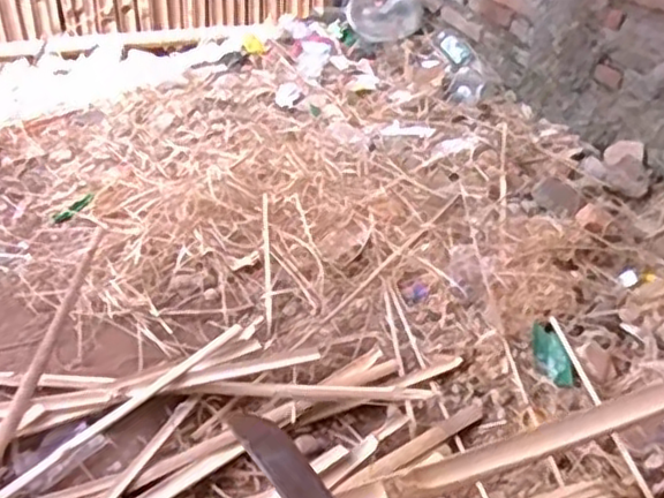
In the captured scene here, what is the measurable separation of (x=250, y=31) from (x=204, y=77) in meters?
0.333

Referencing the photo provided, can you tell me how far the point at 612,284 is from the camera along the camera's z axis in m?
1.356

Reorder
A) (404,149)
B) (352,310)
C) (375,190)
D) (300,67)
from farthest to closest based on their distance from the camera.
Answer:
(300,67), (404,149), (375,190), (352,310)

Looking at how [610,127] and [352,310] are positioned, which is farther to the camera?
[610,127]

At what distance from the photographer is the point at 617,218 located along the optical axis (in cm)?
152.3

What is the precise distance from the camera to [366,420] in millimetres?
1157

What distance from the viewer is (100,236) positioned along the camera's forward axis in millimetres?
1397

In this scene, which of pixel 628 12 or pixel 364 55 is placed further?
pixel 364 55

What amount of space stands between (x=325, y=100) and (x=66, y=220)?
725mm

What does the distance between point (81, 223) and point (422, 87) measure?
96.9 centimetres

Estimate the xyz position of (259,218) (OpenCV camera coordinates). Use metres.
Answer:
(-0.137, -0.058, 1.438)

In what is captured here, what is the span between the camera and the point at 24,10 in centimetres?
198.5

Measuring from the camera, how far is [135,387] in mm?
1102

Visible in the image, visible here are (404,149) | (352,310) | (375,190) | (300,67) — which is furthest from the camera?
(300,67)

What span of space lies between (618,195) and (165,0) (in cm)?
132.2

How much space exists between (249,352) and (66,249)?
461 millimetres

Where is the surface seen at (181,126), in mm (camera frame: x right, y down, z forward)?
(-358, -292, 1798)

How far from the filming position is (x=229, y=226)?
56.12 inches

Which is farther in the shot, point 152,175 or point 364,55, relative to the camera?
point 364,55

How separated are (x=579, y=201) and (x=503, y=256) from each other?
0.261m

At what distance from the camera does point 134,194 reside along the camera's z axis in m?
1.499

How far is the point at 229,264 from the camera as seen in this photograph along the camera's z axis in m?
1.374

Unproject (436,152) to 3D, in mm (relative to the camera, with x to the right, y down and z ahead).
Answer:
(230, -213, 1694)
